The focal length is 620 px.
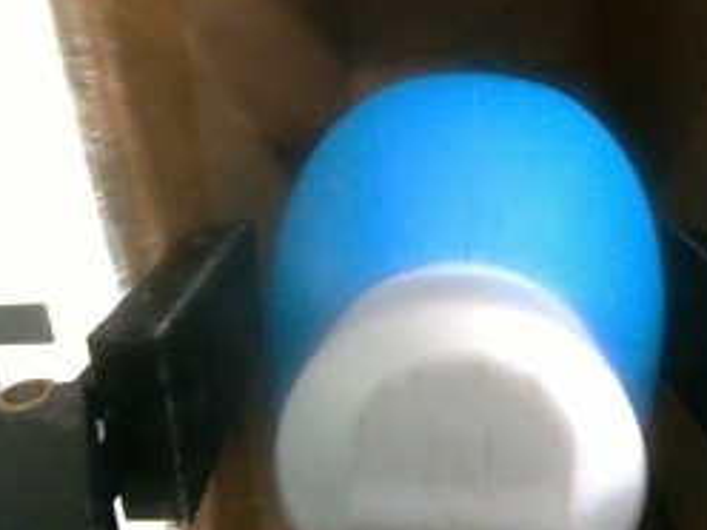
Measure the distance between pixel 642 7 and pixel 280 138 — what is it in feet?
0.337

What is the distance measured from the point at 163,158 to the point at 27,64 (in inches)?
8.98

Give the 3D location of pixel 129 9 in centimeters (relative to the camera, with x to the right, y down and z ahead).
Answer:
(-3.0, -3.4, 8.3)

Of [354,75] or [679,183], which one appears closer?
[679,183]

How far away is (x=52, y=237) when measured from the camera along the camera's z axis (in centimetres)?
30.4

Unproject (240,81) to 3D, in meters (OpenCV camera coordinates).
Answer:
(-0.022, -0.036, 0.121)

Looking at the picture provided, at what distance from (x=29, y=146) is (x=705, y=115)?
0.278m

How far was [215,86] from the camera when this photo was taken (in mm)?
109

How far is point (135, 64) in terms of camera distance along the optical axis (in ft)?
0.277

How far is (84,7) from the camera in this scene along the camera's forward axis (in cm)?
7.5

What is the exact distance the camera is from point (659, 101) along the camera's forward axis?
14.2cm

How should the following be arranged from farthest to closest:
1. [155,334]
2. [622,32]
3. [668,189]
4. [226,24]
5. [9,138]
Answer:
1. [9,138]
2. [622,32]
3. [668,189]
4. [226,24]
5. [155,334]

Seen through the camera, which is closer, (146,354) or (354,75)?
(146,354)

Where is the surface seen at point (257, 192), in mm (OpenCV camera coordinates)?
(-18, -14, 122)

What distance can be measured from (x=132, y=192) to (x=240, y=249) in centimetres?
1.6

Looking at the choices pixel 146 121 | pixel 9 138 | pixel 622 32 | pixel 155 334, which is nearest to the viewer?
pixel 155 334

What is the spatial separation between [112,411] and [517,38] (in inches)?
7.68

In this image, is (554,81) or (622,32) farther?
(554,81)

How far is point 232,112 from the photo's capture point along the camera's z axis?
0.117 m

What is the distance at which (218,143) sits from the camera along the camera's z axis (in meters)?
0.110

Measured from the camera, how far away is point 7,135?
0.951 ft

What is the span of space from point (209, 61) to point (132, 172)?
32 millimetres

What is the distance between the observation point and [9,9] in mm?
268
